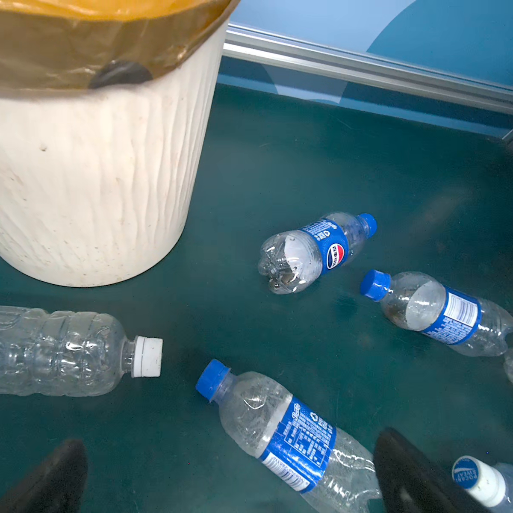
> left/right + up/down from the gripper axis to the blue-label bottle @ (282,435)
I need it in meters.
Go 0.042 meters right and 0.106 meters down.
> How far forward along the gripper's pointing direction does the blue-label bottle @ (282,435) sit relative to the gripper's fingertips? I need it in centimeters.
That'd be 7.7 centimeters.
